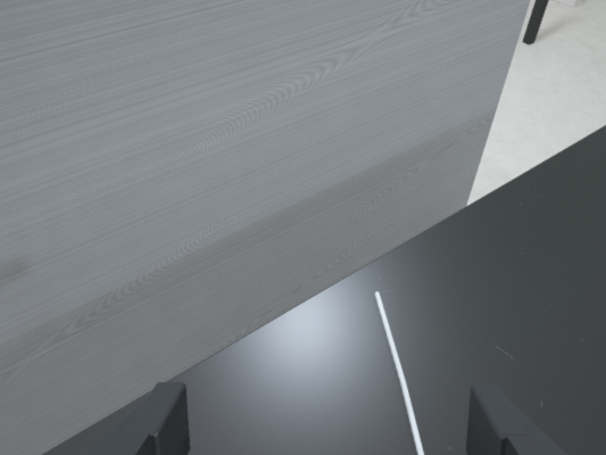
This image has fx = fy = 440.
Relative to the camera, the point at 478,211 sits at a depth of 424 mm.
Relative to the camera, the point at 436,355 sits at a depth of 326 mm.
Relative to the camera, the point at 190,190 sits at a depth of 675 mm.
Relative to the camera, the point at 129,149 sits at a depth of 579 mm.
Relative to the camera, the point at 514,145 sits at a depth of 1623 mm.
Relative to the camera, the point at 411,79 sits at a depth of 792 mm.
